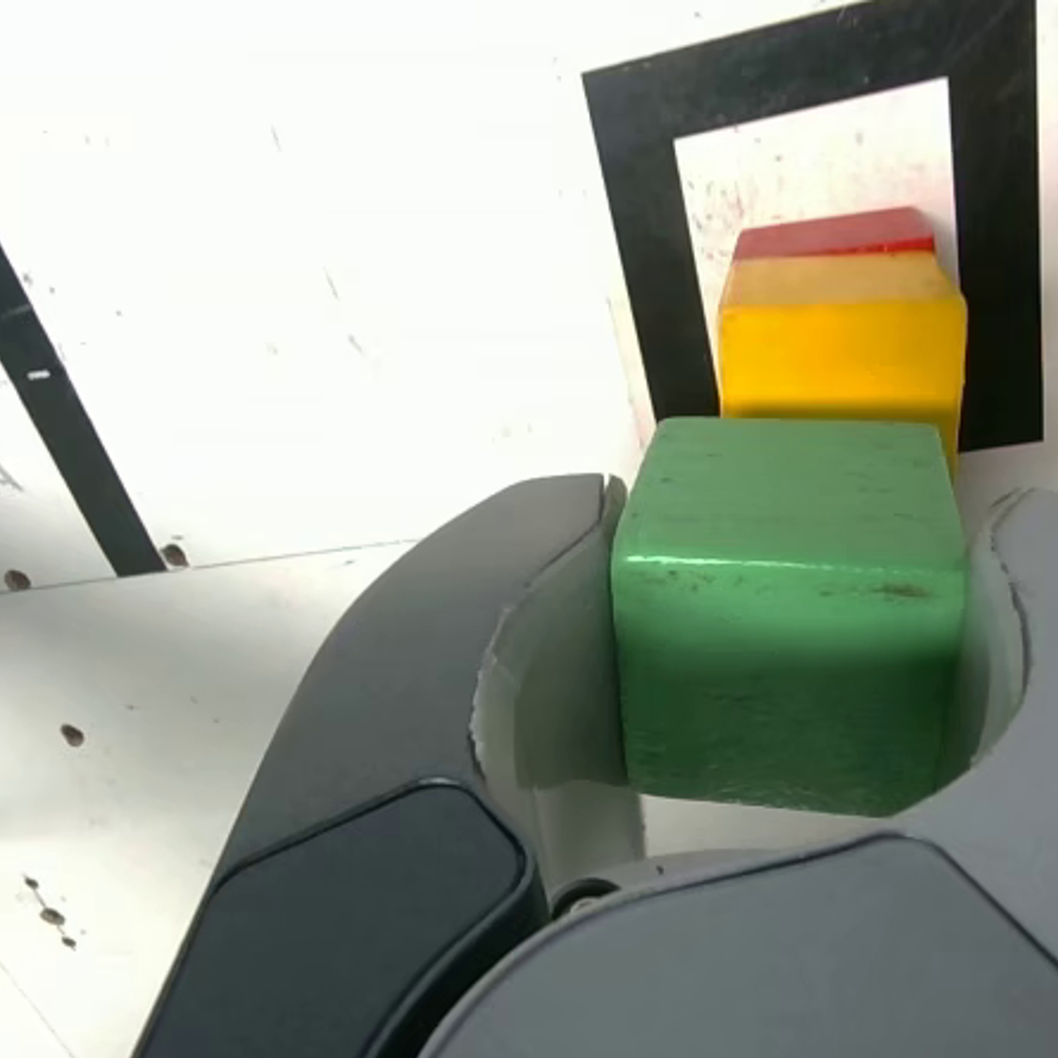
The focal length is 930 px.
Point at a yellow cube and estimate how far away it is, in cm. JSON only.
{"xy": [840, 360], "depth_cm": 15.4}
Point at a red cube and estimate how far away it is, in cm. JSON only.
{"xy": [830, 236], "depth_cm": 19.5}
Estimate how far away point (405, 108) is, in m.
0.22
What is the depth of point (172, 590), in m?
0.31
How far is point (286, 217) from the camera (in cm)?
23.9
